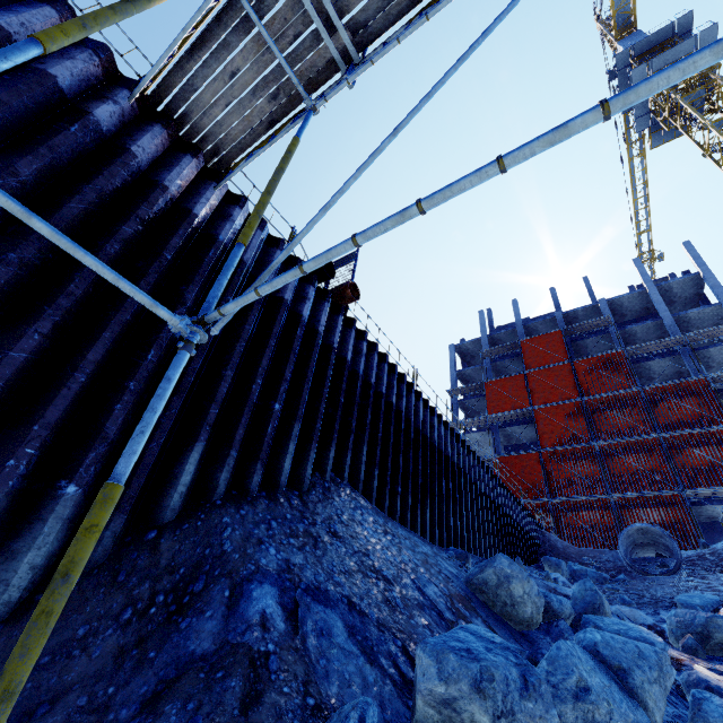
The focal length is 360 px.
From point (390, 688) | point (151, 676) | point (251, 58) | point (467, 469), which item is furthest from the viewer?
point (467, 469)

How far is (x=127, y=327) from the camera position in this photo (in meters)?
4.25

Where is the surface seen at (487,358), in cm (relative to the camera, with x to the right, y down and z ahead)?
(1385, -31, 3975)

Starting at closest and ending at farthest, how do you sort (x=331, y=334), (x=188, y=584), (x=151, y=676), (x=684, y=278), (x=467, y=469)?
(x=151, y=676) → (x=188, y=584) → (x=331, y=334) → (x=467, y=469) → (x=684, y=278)

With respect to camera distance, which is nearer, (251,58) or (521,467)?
(251,58)

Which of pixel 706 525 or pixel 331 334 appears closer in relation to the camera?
pixel 331 334

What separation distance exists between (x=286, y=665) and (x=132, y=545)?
6.53 feet

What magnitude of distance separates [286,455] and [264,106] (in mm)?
5260

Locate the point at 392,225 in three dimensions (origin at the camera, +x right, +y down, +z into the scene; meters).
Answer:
(0.14, -0.63, 1.66)

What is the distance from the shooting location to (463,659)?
8.33 ft

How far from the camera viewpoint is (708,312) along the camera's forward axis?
31.2m

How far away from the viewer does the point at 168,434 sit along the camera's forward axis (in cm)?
432

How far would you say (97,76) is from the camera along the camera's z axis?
4840 mm

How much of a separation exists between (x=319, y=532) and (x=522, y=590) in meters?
3.36

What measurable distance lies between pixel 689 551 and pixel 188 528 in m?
26.7

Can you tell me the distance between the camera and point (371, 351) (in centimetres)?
907

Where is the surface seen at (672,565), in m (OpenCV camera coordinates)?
(13.66, 8.95, 15.87)

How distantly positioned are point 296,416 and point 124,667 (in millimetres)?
3754

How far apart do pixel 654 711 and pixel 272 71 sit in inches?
375

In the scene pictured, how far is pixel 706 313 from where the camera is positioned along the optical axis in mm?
31297

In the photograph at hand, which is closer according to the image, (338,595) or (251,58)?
(338,595)

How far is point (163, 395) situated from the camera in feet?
6.79

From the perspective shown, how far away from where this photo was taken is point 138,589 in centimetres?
327
